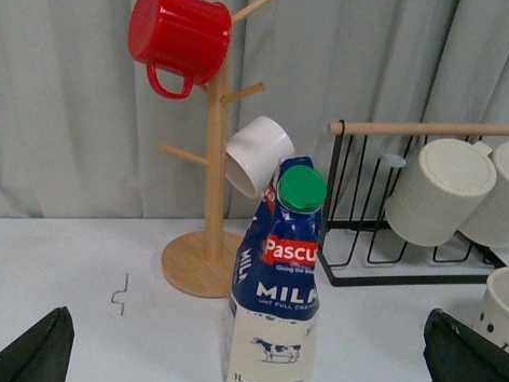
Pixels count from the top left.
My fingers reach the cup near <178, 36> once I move 27mm to the left, 24mm up and 309mm forward.
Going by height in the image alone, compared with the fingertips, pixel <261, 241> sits higher.
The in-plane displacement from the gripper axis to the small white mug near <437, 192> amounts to 226mm to the right and 118mm down.
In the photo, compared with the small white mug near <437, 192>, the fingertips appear lower.
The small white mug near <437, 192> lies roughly 396mm from the fingertips.
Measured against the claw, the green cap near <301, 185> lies right.
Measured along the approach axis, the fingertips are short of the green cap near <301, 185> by 182mm.
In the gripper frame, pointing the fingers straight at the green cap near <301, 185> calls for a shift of 58mm to the right and 53mm down.
